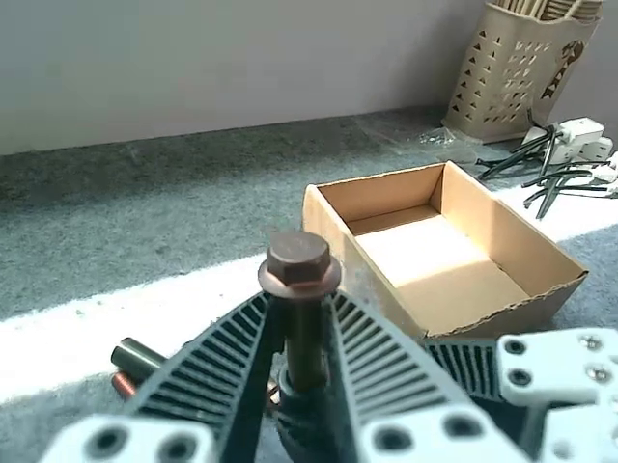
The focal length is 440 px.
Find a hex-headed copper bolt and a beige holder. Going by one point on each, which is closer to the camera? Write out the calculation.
Hex-headed copper bolt: pixel (299, 272), depth: about 10.5 cm
Beige holder: pixel (519, 60), depth: about 50.2 cm
Comparison: 10.5 < 50.2
Closer: hex-headed copper bolt
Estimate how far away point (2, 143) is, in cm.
39.5
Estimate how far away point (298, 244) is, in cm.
10.9
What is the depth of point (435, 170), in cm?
40.0
